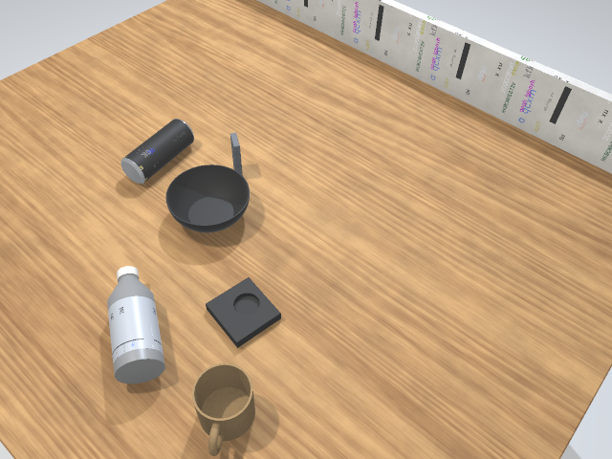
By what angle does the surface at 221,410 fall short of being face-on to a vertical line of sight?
0 deg
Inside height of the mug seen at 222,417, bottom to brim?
65 mm
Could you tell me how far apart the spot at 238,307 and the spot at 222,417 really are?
160 mm
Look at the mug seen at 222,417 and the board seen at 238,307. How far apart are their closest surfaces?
56 mm
